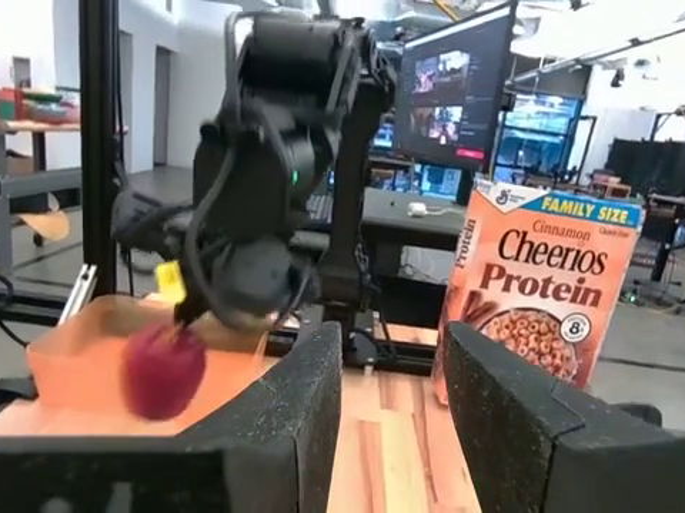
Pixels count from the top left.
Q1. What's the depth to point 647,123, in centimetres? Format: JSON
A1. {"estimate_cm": 470}

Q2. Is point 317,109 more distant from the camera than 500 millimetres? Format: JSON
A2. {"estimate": false}

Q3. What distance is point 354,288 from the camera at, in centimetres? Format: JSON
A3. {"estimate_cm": 67}

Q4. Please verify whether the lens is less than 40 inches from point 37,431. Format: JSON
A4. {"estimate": true}

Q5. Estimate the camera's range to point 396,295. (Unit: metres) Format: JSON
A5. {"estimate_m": 1.39}

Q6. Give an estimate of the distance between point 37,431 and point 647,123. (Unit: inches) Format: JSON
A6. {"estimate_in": 224}

